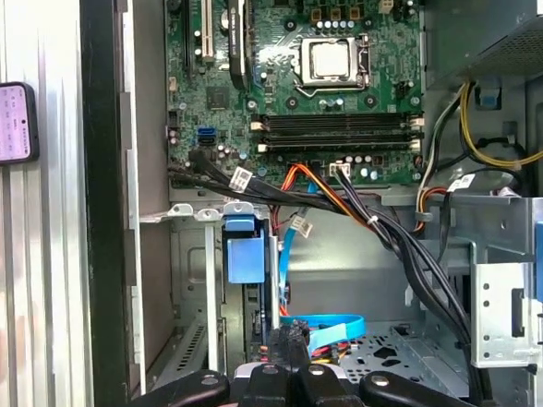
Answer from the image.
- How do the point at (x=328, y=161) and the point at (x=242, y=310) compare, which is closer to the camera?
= point at (x=242, y=310)
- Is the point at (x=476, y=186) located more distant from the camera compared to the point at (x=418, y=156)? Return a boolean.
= False
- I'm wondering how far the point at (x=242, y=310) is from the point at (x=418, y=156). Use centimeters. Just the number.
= 22.9
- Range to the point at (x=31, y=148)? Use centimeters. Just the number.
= 35.2
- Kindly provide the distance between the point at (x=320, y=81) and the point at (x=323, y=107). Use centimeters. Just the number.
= 2.4
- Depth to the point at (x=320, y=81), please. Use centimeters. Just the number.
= 34.6
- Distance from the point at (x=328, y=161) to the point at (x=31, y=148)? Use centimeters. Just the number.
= 29.0
